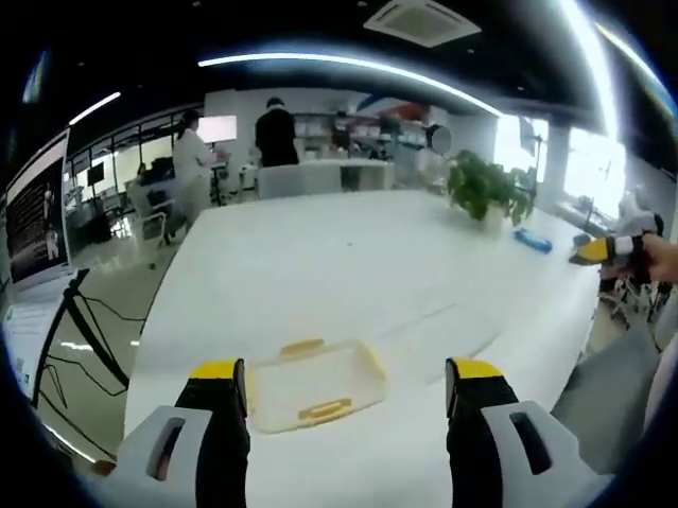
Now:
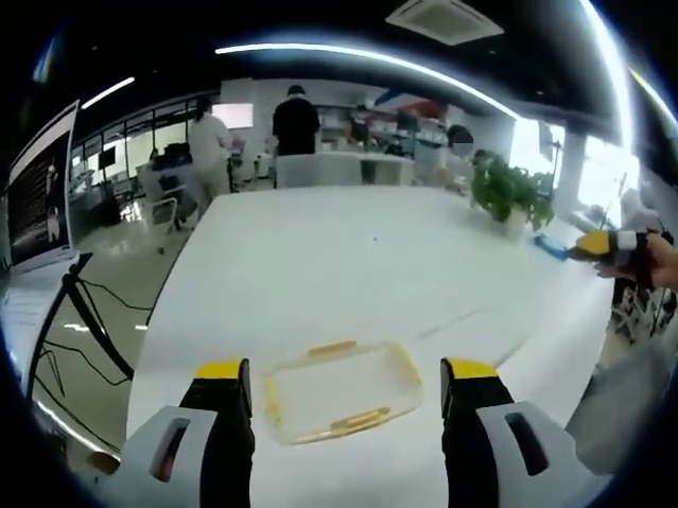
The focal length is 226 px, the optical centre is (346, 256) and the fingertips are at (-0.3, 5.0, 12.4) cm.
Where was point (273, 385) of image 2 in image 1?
[251, 381]
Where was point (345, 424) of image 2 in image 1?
[310, 414]
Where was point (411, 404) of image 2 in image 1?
[373, 398]
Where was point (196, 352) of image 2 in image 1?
[187, 355]
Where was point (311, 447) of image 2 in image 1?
[284, 435]
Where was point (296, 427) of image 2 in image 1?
[271, 418]
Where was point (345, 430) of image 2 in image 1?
[312, 419]
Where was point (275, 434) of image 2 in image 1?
[252, 424]
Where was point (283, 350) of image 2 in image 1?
[261, 350]
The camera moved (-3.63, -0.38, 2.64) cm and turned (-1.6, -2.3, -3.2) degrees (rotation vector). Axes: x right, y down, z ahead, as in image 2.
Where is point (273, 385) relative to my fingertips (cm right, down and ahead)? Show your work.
Match in image 1: (251, 381)
Lens distortion: too large to triangulate
Depth ~ 22.6 cm
Right of the camera ~ -8.6 cm
Down from the camera ~ 15.3 cm
Offset = (right, down, depth) - fingertips = (-8.6, 15.3, 22.6) - (-0.3, 5.0, 12.4) = (-8.3, 10.3, 10.2) cm
Between the fingers? no
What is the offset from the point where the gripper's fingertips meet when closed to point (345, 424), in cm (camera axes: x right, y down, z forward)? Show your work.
Match in image 1: (310, 414)
Lens distortion: too large to triangulate
Depth ~ 17.0 cm
Right of the camera ~ -0.1 cm
Down from the camera ~ 15.9 cm
Offset = (right, down, depth) - fingertips = (-0.1, 15.9, 17.0) - (-0.3, 5.0, 12.4) = (0.2, 10.9, 4.6) cm
Between the fingers? no
